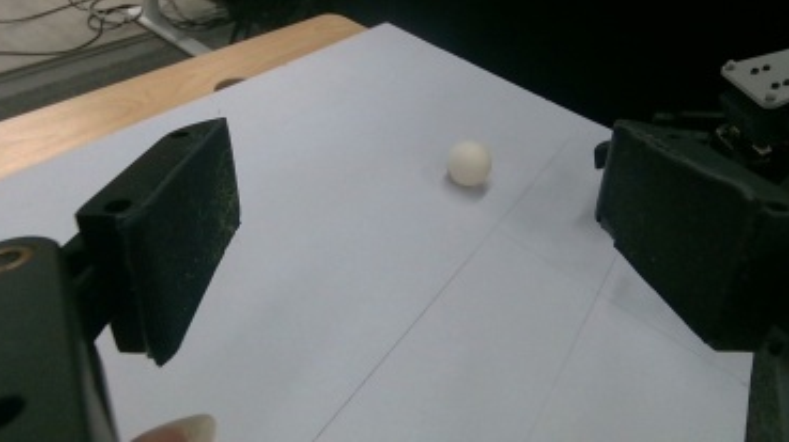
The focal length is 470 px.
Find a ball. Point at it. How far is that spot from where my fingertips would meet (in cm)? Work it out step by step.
Where the fingertips would meet: at (409, 165), depth: about 10.8 cm
Ball: at (469, 163), depth: about 39.5 cm
Forward = object depth - fingertip depth = 39.5 - 10.8 = 28.7 cm
Right of the fingertips: about 6.4 cm
Down from the fingertips: about -1.5 cm
Distance = sqrt(forward^2 + right^2 + down^2) = sqrt(28.7^2 + 6.4^2 + (-1.5)^2) = 29.4 cm
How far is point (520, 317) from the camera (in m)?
0.326
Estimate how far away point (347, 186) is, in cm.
39.7
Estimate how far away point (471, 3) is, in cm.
136.0
